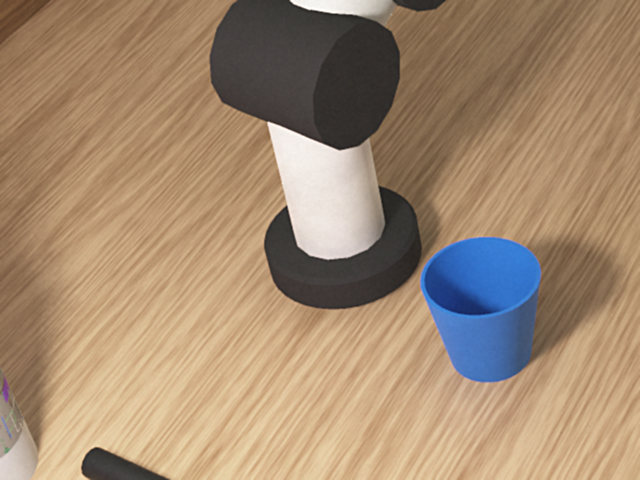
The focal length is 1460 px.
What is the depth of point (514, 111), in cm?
136.9
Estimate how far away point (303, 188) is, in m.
1.157
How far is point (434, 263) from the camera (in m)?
1.108
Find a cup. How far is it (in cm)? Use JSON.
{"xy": [484, 291], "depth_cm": 113.9}
